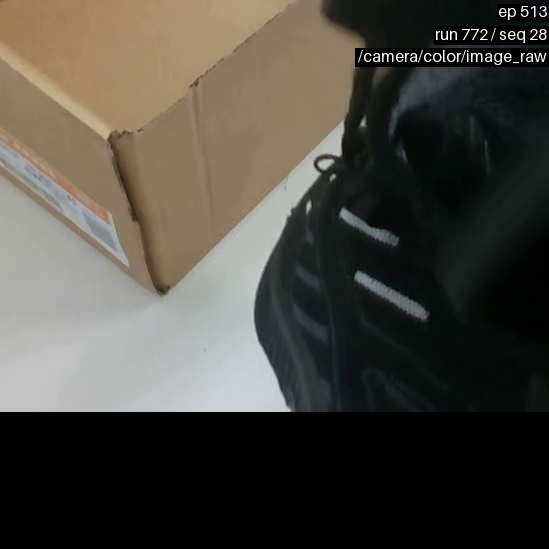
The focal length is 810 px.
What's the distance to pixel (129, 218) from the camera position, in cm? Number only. 32.4
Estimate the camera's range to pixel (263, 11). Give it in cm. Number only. 48.4
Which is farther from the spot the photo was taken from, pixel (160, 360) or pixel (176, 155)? pixel (160, 360)
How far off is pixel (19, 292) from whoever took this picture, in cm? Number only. 39.0
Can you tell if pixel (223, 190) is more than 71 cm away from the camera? No
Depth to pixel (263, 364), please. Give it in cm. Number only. 36.9
